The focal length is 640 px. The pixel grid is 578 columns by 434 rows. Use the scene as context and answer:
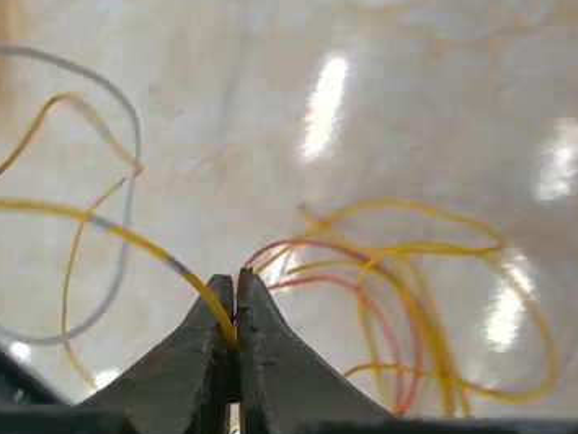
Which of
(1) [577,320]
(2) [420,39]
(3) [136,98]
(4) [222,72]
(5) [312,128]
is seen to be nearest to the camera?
(1) [577,320]

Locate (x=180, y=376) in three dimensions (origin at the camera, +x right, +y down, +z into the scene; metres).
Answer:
(-0.015, 0.022, 0.087)

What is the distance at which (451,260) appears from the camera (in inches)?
9.82

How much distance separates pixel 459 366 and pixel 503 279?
39 mm

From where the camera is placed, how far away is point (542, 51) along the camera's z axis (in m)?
0.23

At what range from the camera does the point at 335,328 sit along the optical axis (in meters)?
0.28

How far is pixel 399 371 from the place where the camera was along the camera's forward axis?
0.870 feet

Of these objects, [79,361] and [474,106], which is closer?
[474,106]

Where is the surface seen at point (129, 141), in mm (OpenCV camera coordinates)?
(-85, -40, 337)

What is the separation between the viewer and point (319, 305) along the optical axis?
283 mm

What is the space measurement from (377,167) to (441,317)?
64mm

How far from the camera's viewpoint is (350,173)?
0.27 m

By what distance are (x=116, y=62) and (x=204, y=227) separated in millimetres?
104

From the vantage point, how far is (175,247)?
0.33 meters

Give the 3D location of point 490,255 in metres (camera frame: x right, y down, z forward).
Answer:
(0.074, 0.014, 0.241)

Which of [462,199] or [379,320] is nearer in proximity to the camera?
[462,199]

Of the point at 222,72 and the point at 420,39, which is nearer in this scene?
the point at 420,39

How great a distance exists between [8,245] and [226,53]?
208mm

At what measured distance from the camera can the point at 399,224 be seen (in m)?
0.26

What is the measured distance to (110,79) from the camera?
0.34 meters

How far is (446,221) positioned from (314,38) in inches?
3.74

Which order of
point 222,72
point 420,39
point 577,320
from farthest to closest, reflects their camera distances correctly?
point 222,72, point 420,39, point 577,320
